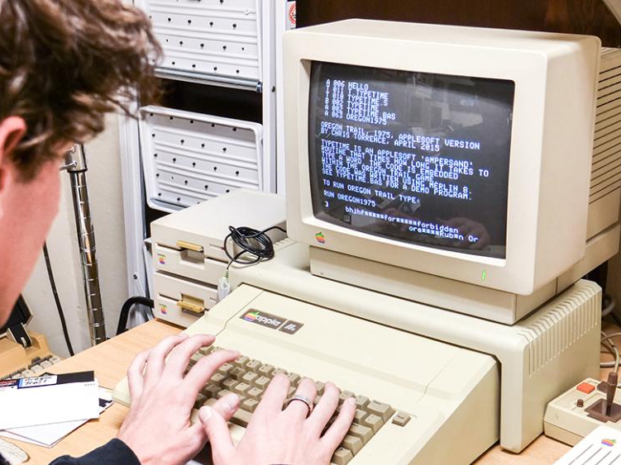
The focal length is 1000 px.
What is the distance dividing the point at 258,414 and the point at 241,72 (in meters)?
0.93

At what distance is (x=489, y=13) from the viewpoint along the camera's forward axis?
5.22 feet

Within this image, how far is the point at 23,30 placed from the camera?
0.67 meters

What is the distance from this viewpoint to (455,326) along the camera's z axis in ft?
4.45

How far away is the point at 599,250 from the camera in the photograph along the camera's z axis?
1528 mm

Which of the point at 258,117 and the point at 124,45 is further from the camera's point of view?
the point at 258,117

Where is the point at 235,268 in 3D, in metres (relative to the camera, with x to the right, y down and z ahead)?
(-0.12, 0.06, 1.59)

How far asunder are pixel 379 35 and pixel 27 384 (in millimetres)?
719

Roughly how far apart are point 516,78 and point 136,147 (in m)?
1.20

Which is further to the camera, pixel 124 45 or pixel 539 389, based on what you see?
pixel 539 389

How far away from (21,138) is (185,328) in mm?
1069

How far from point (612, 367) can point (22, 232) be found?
1.07 m

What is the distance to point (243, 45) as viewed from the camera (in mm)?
1958

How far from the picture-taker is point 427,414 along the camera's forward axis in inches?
48.6

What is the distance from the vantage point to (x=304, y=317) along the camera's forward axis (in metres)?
1.47

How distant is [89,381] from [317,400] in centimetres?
41

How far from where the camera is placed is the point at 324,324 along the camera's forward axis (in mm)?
1447

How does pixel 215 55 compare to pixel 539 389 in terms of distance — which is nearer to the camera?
pixel 539 389

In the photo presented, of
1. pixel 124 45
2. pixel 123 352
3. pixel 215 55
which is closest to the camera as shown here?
pixel 124 45

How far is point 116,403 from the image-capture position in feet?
4.72

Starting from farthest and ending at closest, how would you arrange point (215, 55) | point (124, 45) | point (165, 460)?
point (215, 55), point (165, 460), point (124, 45)

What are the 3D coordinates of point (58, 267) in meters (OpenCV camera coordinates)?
(-0.68, 0.09, 2.67)

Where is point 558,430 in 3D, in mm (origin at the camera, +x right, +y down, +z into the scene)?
(337, 270, 1362)
